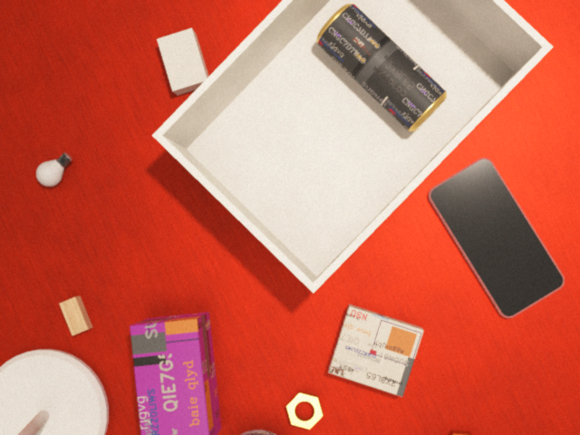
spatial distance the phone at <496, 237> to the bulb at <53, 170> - 0.45 meters
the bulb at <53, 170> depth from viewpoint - 0.86 meters
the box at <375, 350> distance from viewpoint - 0.83 meters
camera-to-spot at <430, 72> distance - 0.86 meters
